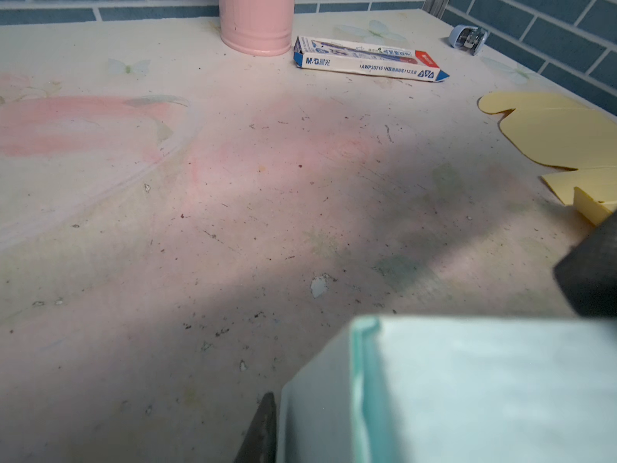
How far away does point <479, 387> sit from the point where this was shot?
Looks like 4.6 centimeters.

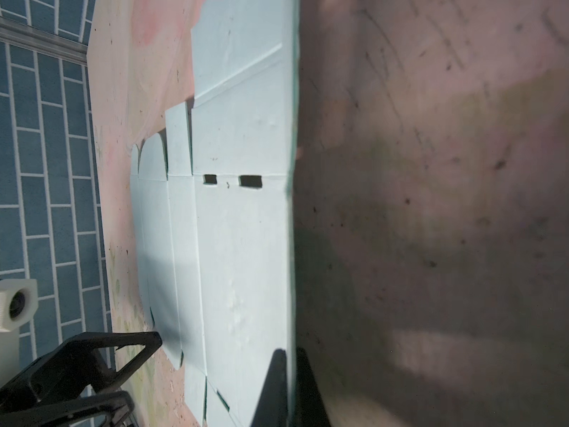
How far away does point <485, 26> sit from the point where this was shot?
Looks like 6.3 centimeters.

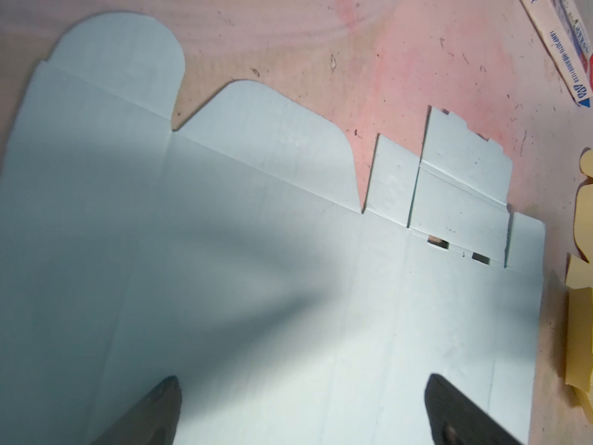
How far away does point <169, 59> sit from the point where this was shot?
Looks like 10.6 centimeters.

